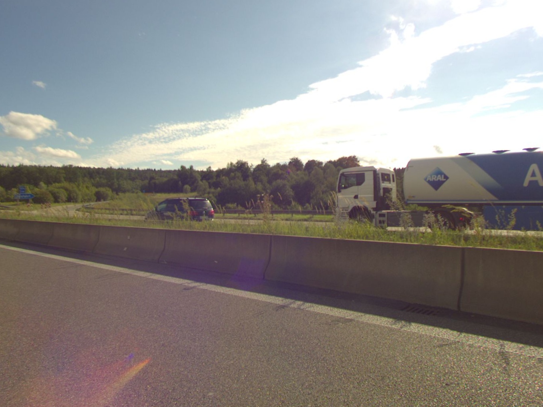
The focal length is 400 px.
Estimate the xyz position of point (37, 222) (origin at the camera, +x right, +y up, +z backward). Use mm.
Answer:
(-9304, -742, -15572)

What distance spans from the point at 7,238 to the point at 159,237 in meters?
11.1

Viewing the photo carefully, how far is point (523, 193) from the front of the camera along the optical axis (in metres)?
14.8

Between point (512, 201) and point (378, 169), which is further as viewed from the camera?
point (378, 169)

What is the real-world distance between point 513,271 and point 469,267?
51cm

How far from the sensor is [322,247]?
23.4ft

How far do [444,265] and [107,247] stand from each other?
9.51m

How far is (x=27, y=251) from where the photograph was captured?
43.3ft

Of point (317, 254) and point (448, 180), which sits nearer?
point (317, 254)

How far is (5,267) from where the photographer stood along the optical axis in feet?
31.5

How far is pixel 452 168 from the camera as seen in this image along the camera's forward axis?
16.3m

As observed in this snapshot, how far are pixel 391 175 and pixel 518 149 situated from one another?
4.80 meters

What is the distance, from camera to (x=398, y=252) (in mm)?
6273

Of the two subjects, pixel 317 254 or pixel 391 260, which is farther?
pixel 317 254

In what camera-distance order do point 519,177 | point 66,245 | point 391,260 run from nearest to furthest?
1. point 391,260
2. point 66,245
3. point 519,177

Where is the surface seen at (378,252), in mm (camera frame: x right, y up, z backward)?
(1707, -756, -6459)

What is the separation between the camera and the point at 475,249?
5.57m

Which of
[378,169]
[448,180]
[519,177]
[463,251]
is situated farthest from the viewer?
[378,169]

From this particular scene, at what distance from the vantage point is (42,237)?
14962 millimetres

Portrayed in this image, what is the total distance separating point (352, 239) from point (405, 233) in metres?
1.02

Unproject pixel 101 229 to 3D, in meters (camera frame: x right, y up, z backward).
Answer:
(-5.26, -0.79, -12.21)

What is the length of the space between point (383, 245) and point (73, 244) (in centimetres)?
1074

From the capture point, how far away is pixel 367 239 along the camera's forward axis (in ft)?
25.6
